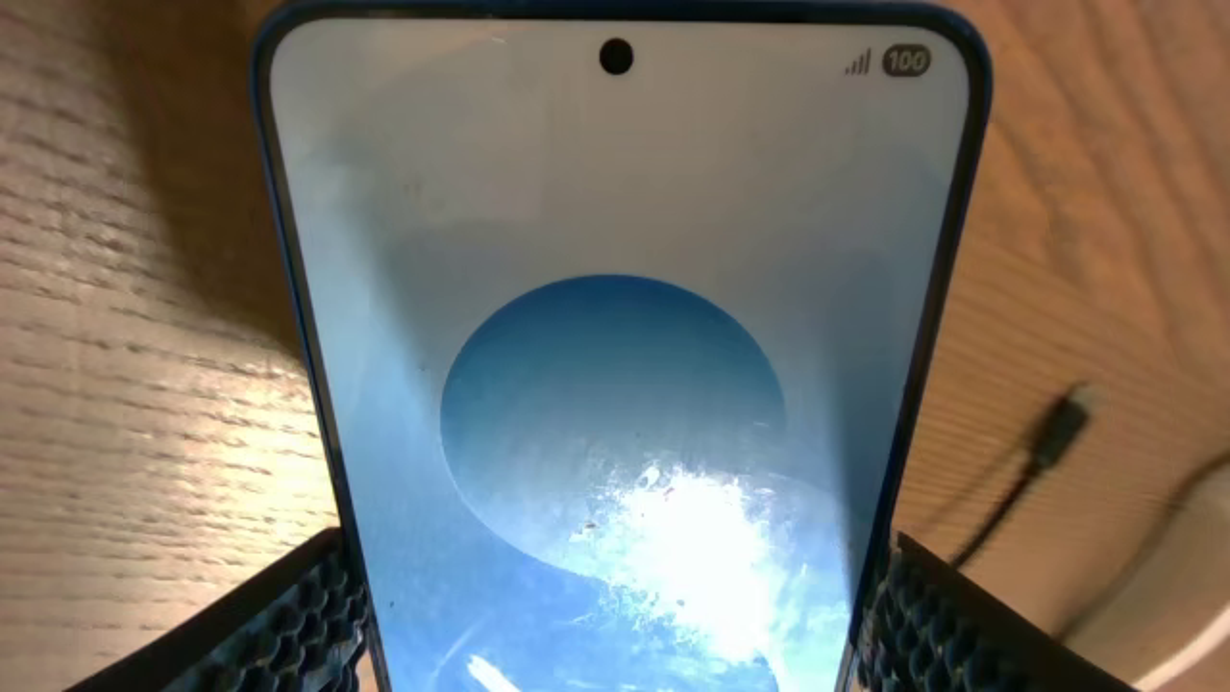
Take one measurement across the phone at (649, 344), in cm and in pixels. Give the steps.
Real size ≈ 7.5 cm
Edges: (306, 347), (932, 343)
Apparent size = √((932 − 306)² + (347 − 343)²) = 626 px
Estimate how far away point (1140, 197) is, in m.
0.17
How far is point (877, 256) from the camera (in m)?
0.07
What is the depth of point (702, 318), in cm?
7.2
